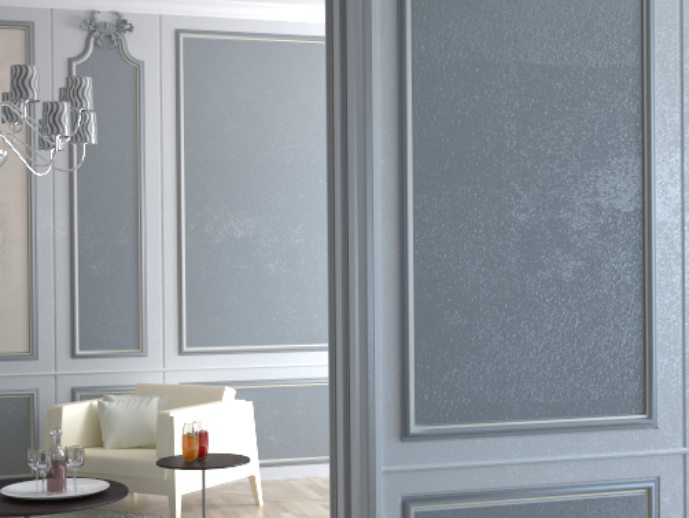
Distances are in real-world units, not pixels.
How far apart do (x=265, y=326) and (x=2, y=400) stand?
1500 mm

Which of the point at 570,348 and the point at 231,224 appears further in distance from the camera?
the point at 231,224

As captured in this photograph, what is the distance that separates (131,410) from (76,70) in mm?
1925

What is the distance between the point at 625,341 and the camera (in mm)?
3652

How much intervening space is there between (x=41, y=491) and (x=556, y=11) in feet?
10.7

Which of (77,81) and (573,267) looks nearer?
(573,267)

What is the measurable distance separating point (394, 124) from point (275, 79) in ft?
12.3

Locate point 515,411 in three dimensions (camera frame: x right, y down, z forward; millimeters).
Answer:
(503, 448, 3554)

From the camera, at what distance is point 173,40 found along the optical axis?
694cm

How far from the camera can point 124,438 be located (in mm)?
6214

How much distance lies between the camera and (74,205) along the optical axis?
6779mm

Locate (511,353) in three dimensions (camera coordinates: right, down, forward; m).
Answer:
(0.49, 0.28, 3.55)

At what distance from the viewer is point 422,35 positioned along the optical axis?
11.4 ft

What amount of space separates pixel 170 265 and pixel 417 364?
3661 millimetres

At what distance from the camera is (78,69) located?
6802 millimetres

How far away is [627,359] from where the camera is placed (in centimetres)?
365

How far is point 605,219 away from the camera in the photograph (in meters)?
3.64

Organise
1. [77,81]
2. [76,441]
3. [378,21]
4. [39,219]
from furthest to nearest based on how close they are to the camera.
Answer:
[39,219]
[76,441]
[77,81]
[378,21]

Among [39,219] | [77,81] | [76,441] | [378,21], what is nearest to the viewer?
[378,21]

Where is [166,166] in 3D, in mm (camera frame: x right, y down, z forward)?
(-1000, -518, 6925)

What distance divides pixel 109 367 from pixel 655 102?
402 centimetres

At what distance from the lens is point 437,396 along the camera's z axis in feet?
11.4
